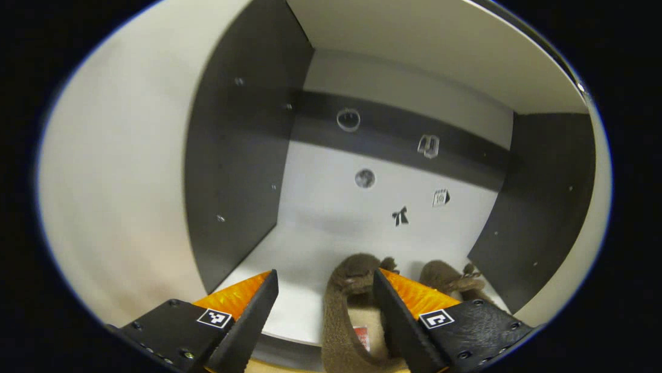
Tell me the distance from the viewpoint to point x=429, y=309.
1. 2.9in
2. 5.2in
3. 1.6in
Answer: 1
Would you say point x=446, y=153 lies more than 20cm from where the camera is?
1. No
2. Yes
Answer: 2
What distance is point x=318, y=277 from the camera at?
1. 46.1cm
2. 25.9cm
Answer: 2
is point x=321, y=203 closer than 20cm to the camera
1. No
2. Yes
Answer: 1
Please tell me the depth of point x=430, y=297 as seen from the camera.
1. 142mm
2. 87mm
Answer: 2
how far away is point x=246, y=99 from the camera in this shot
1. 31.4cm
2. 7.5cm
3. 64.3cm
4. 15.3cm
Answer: 4
